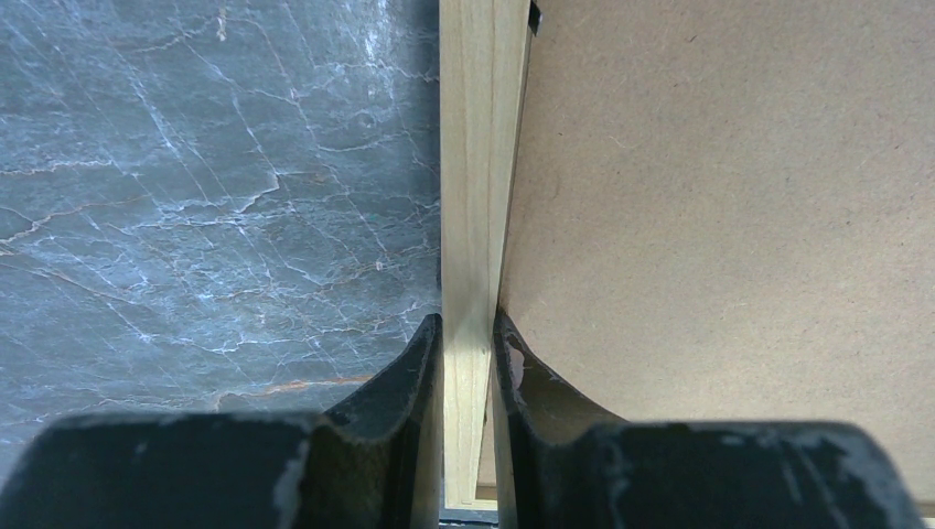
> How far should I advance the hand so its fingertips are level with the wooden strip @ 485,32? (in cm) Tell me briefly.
The along-axis distance from the fingertips to the wooden strip @ 485,32 works out to 0.6 cm.
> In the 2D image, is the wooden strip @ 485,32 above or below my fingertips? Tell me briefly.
In the 2D image, the wooden strip @ 485,32 is above the fingertips.
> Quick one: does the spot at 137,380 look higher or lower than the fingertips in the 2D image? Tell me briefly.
In the 2D image, the spot at 137,380 appears lower than the fingertips.
